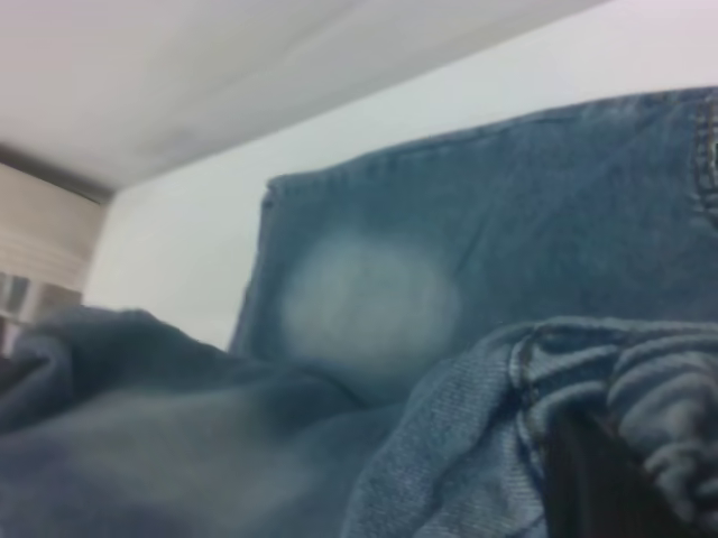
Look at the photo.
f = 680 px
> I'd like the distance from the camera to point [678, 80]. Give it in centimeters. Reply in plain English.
By my estimate, point [678, 80] is 36.6 cm from the camera.
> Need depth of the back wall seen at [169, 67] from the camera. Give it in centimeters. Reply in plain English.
The camera is separated from the back wall seen at [169, 67] by 67.0 cm.
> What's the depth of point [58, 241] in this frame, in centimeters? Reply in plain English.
Point [58, 241] has a depth from the camera of 101.2 cm.
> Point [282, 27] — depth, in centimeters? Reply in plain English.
The camera sees point [282, 27] at a depth of 57.3 cm.
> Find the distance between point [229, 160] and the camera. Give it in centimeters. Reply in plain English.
Measured from the camera, point [229, 160] is 71.9 cm away.
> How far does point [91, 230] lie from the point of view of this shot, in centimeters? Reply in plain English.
Seen from the camera, point [91, 230] lies at a depth of 104.5 cm.
